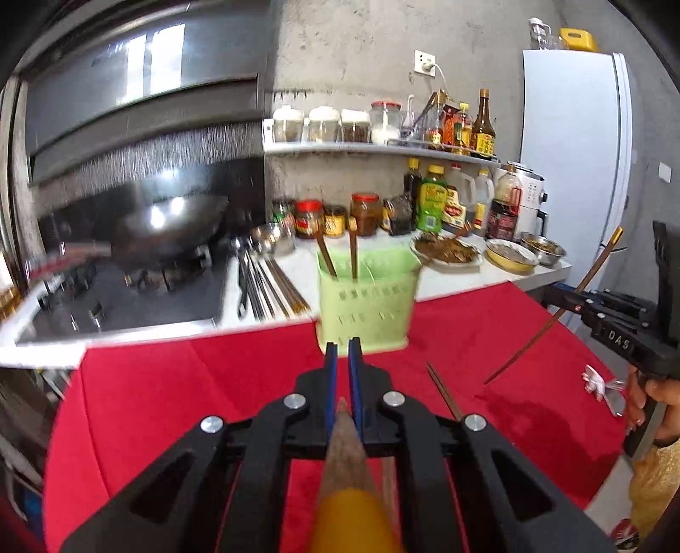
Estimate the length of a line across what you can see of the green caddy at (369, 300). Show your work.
True size: about 16.1 cm
Edge pixels: (368, 248), (371, 352)
Size in pixels = sqrt((371 - 368)^2 + (352 - 248)^2) = 104 px
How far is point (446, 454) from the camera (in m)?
0.064
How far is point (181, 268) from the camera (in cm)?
53.8
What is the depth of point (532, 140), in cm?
78.5
